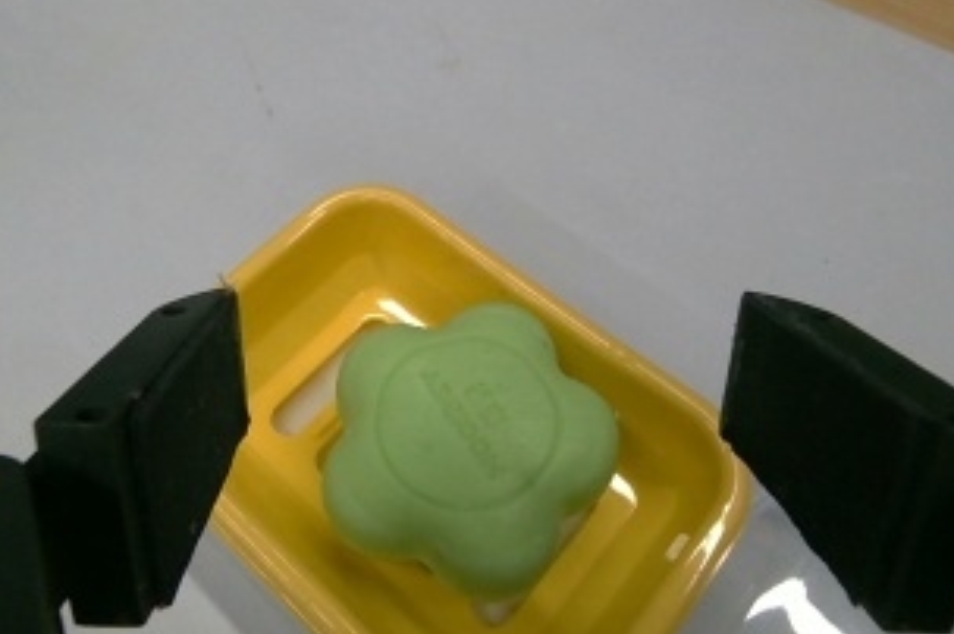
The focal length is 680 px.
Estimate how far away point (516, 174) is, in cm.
23.3
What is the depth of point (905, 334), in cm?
20.0
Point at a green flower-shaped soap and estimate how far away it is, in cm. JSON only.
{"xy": [475, 444], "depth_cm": 13.9}
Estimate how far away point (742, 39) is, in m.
0.264
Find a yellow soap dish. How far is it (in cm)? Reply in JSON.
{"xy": [390, 255], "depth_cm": 19.4}
